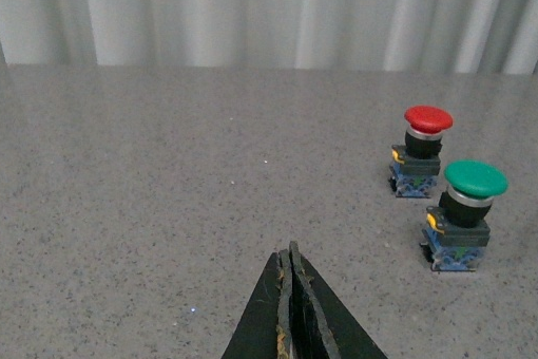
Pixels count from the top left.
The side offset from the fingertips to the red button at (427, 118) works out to 14.2 centimeters right.
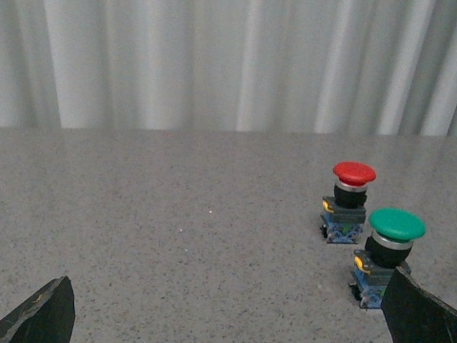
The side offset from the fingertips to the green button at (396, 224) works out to 14.3 centimeters right.
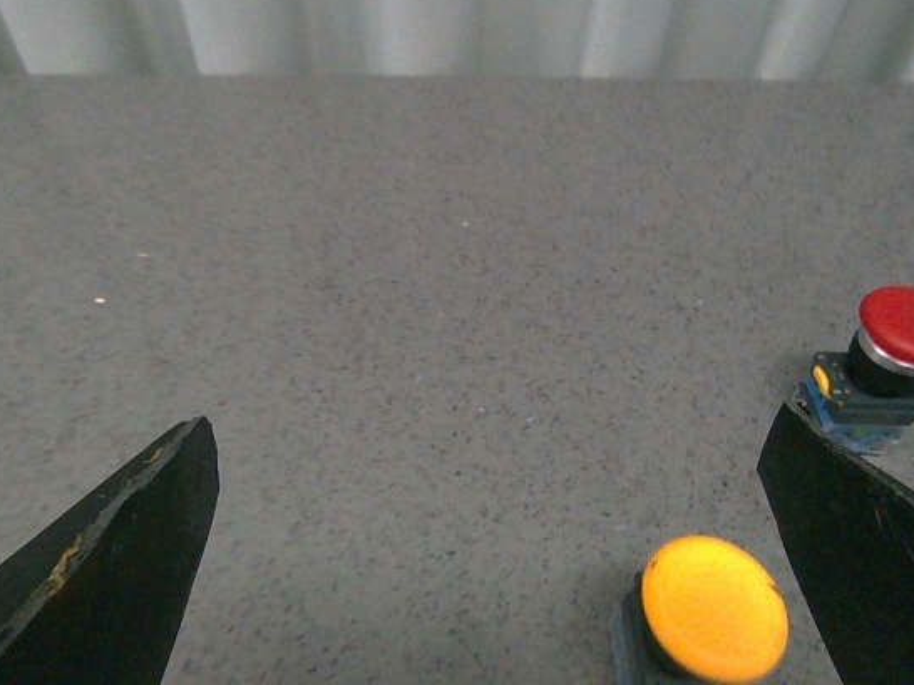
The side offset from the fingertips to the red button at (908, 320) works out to 18.1 centimeters right.
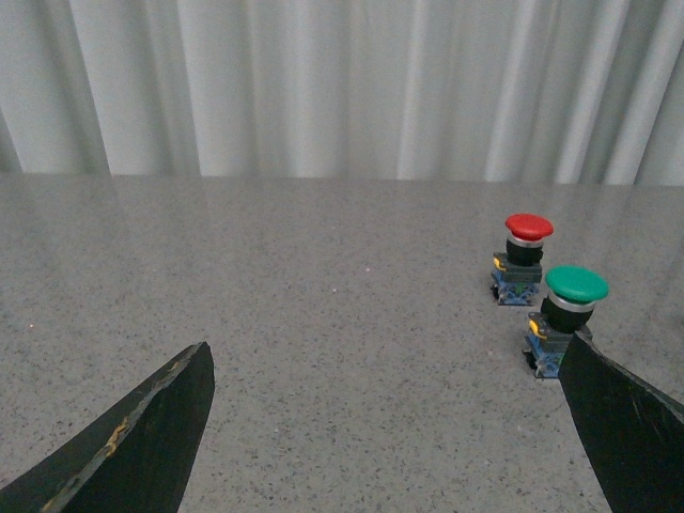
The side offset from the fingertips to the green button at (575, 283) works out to 14.4 centimeters right.
